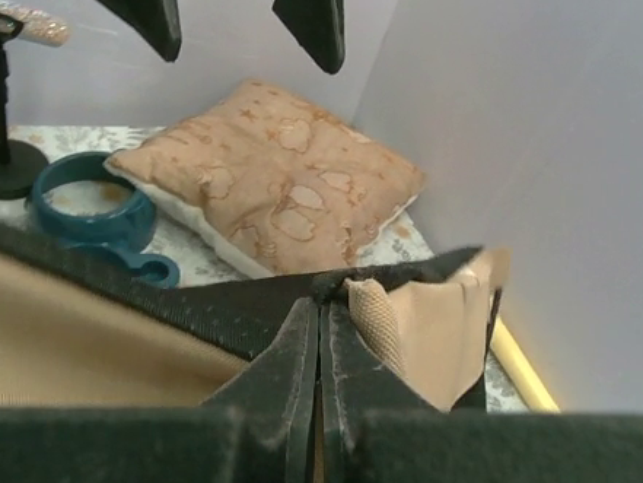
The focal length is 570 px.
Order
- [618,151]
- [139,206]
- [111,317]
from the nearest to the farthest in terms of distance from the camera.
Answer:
[111,317], [618,151], [139,206]

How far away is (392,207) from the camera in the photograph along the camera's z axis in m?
0.862

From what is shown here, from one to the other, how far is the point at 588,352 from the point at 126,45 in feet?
2.569

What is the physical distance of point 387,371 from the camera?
0.313 feet

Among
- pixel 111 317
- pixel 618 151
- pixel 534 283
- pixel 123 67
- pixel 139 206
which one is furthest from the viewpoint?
pixel 123 67

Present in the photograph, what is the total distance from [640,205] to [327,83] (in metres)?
0.600

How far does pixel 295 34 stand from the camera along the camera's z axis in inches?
12.62

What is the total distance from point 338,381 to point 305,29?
263mm

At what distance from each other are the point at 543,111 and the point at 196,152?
45.3cm

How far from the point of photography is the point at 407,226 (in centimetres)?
95.3

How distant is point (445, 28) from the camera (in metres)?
0.881

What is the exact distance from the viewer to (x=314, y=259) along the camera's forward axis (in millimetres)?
718

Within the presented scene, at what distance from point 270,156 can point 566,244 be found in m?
0.416

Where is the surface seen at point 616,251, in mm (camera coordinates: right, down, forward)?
(345, 12, 665)

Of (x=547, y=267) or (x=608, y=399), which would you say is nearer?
(x=608, y=399)

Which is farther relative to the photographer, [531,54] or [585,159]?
[531,54]

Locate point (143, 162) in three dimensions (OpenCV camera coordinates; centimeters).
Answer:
(-22.3, -9.9, 72.0)

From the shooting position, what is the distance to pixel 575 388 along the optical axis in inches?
28.65

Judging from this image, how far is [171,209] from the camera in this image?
74.6 cm

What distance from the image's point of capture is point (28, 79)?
2.764 feet

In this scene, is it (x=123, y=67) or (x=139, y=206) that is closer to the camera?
(x=139, y=206)

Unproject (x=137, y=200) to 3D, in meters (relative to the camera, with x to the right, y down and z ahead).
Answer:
(-0.229, -0.051, 0.716)

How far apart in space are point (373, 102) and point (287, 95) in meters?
0.218
